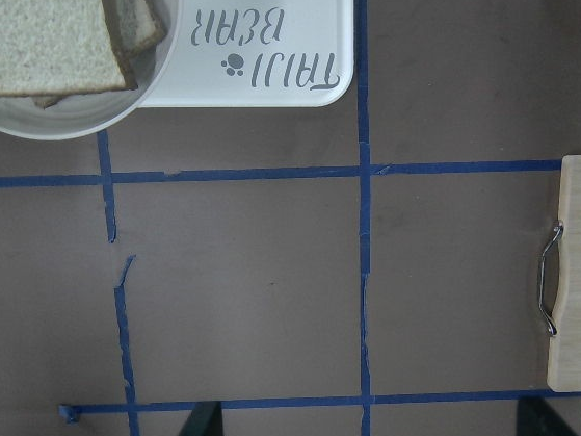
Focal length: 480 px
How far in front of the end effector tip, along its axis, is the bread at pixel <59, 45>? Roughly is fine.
7in
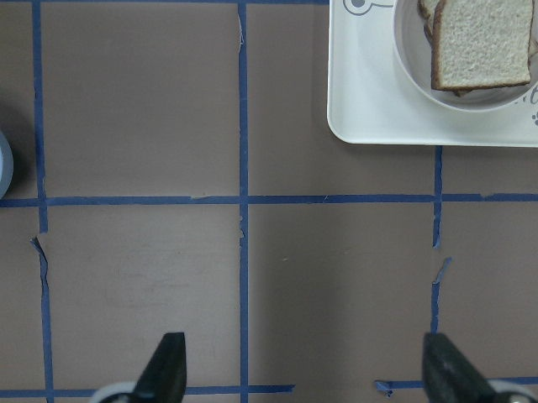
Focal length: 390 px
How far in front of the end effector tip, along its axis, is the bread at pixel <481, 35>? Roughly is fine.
12in
